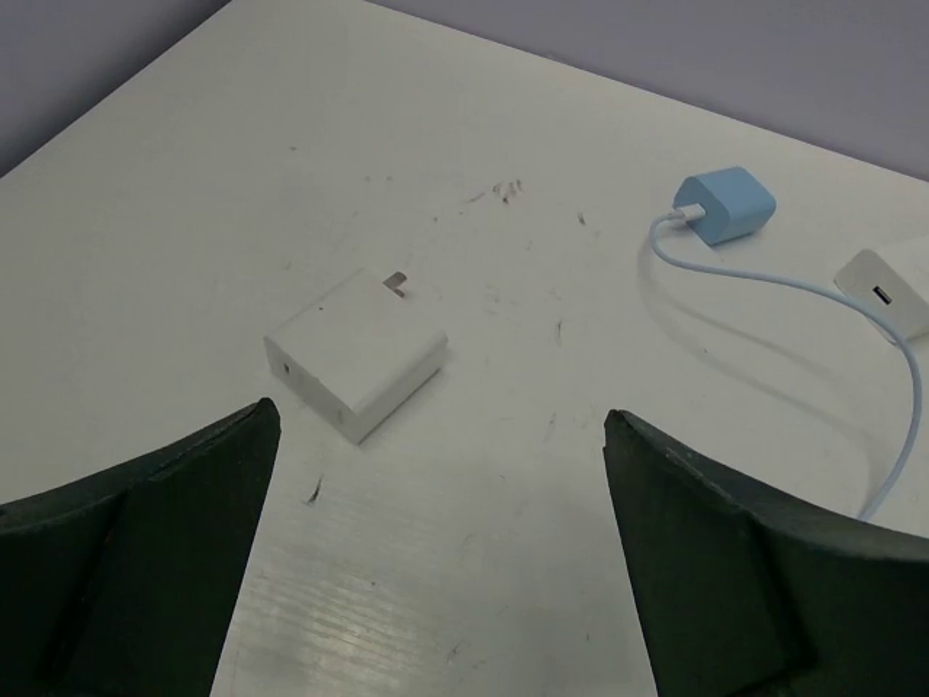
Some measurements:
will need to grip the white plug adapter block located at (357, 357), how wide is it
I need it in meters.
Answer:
0.061m
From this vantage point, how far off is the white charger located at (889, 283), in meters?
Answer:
0.323m
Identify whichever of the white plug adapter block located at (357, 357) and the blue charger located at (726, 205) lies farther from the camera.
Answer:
the blue charger
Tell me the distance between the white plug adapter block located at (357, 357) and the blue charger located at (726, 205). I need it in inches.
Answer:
9.5in
